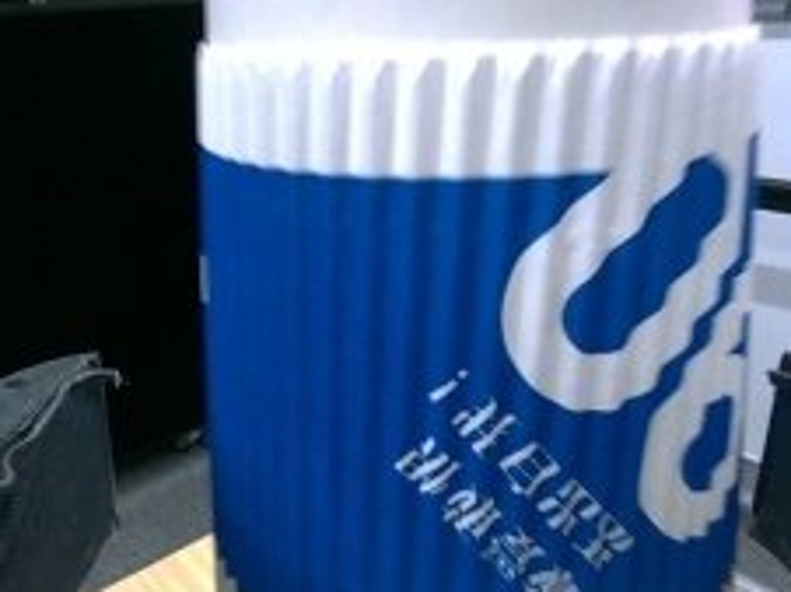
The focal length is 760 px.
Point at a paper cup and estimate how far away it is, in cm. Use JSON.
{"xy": [477, 103], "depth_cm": 6.3}
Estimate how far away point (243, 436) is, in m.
0.085
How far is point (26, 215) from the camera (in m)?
1.143
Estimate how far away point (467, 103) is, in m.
0.063
